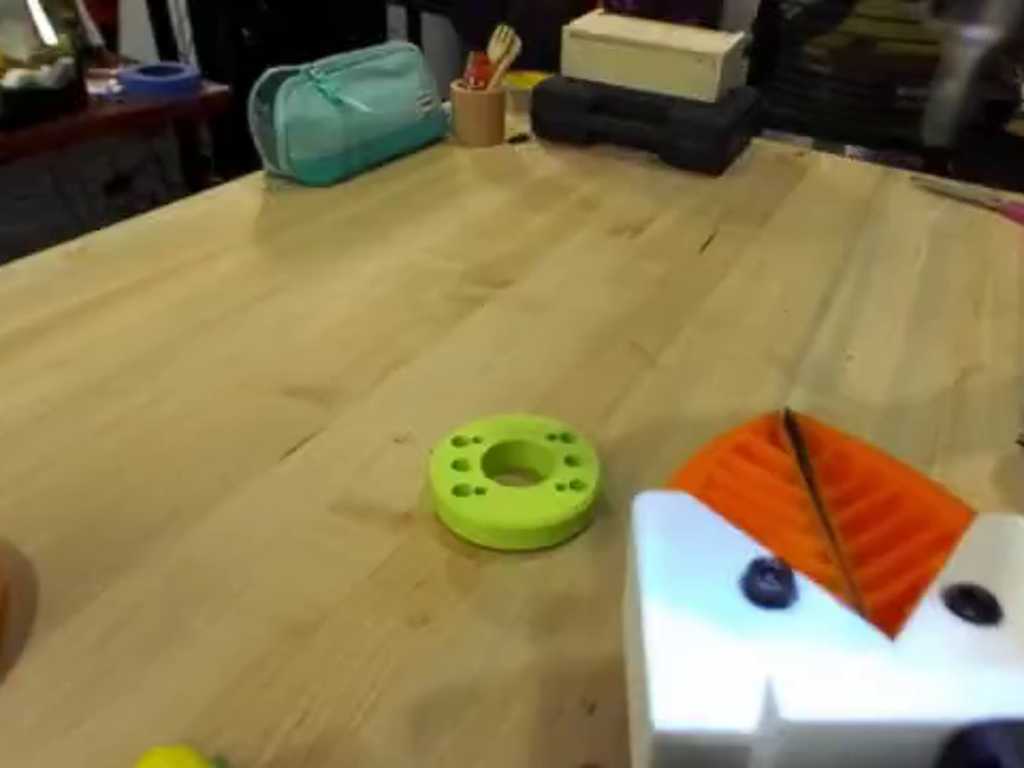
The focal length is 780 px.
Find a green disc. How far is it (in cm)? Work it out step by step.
Location: (515, 461)
Edges: (432, 483), (598, 483)
Apparent size = 598 − 432 = 166 px
Real size ≈ 8.2 cm
Depth = focal length × real size / apparent size = 780 × 8.2 / 166 = 38.5 cm
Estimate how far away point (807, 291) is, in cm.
62.9
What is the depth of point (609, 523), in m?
0.397
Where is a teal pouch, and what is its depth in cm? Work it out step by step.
Location: (344, 114)
Edges: (254, 136), (437, 96)
Apparent size = √((437 − 254)² + (136 − 96)²) = 187 px
Real size ≈ 19.7 cm
Depth = focal length × real size / apparent size = 780 × 19.7 / 187 = 82.2 cm
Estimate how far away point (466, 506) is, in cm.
37.0
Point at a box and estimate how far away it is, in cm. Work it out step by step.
Location: (673, 60)
Edges: (564, 42), (745, 70)
Apparent size = √((745 − 564)² + (70 − 42)²) = 183 px
Real size ≈ 21.3 cm
Depth = focal length × real size / apparent size = 780 × 21.3 / 183 = 90.8 cm
